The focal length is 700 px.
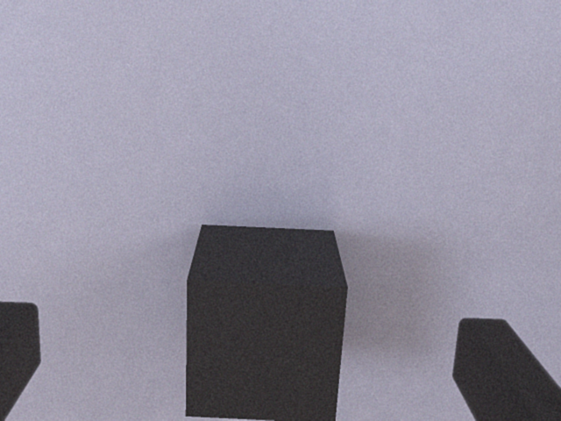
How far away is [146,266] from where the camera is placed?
262 millimetres

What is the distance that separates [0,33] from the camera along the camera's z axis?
9.19 inches

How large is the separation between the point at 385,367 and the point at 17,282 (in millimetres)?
147

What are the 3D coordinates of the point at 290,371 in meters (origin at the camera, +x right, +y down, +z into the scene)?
(0.003, 0.051, 0.221)

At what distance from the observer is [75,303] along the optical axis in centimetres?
26.7

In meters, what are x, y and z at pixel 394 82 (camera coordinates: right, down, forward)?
(0.039, -0.044, 0.241)

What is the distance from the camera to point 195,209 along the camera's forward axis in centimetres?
25.5

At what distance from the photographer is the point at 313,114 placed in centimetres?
24.4

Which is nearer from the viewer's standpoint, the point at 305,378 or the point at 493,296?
the point at 305,378

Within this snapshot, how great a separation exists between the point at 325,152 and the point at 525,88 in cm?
7.1

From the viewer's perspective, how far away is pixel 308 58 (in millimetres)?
238

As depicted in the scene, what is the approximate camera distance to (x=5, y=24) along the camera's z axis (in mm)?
233

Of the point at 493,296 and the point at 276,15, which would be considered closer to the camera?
the point at 276,15

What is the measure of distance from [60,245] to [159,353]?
0.190 feet

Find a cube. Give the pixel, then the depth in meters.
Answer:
[265, 324], 0.216 meters

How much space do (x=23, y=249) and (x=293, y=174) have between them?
0.106 meters

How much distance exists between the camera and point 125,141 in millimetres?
246
